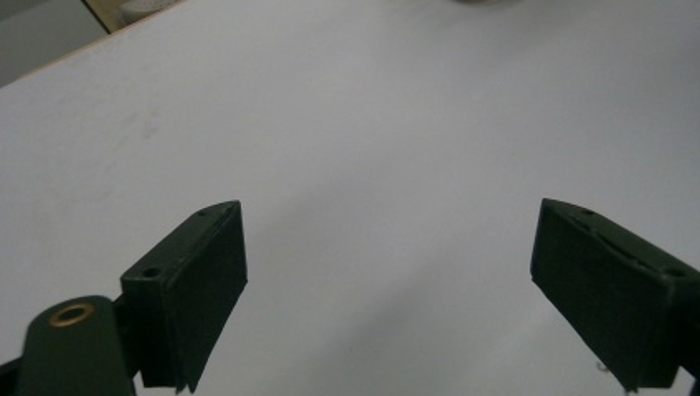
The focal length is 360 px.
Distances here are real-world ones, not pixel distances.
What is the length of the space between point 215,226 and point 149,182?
0.171 meters

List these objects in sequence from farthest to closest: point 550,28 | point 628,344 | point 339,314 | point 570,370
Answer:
point 550,28, point 339,314, point 570,370, point 628,344

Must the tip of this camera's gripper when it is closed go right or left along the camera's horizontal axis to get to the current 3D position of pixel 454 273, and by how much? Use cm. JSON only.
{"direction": "right", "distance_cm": 3.6}

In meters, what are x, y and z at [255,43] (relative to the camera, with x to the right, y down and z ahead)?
(-0.078, -0.128, 0.297)

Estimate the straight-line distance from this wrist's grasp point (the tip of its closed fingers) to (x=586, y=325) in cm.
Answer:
5.8

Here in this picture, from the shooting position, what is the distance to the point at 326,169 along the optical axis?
0.205 m

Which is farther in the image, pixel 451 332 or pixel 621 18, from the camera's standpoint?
pixel 621 18

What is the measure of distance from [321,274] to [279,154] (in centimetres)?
8.6

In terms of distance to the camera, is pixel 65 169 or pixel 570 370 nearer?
pixel 570 370

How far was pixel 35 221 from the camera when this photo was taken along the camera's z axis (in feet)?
0.739

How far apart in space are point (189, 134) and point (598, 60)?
266mm

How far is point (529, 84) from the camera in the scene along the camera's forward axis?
21.2cm

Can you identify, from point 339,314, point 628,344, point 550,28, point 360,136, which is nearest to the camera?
point 628,344

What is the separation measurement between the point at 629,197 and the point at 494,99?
0.087m

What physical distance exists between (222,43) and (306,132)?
0.487ft

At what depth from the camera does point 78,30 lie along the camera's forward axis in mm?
1090

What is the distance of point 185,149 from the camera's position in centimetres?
23.8

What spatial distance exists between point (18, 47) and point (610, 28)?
1.419m

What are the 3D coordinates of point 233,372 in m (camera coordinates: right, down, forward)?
(-0.049, 0.074, 0.150)

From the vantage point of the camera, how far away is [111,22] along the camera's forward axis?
1140mm

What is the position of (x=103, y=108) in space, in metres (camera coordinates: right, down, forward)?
(-0.197, -0.072, 0.285)

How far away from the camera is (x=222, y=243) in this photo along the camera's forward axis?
0.281 ft

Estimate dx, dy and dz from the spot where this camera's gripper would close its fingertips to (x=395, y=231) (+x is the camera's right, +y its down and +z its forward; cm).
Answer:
(1.2, 1.0, 6.1)

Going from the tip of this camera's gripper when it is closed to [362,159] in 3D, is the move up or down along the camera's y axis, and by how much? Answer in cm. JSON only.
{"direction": "up", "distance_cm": 2.8}

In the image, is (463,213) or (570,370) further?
(463,213)

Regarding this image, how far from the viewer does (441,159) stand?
19.3cm

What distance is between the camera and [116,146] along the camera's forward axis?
0.253 meters
